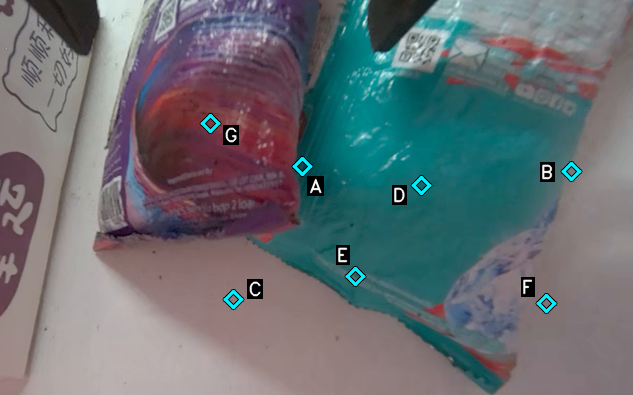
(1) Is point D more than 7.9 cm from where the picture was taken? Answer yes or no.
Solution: Yes
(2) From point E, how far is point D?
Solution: 3.2 cm or so.
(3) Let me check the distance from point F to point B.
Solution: Estimated: 4.2 cm.
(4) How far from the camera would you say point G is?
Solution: It's about 9.4 cm away.
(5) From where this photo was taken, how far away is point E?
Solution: It's roughly 11.8 cm from the lens.
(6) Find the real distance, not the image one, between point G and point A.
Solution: That's roughly 3.7 cm.
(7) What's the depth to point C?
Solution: Depth: 13.7 cm.
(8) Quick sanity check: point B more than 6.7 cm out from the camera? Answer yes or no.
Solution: Yes
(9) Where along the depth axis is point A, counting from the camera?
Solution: Roughly 12.2 cm from the viewpoint.
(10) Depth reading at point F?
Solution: That's 12.4 cm.
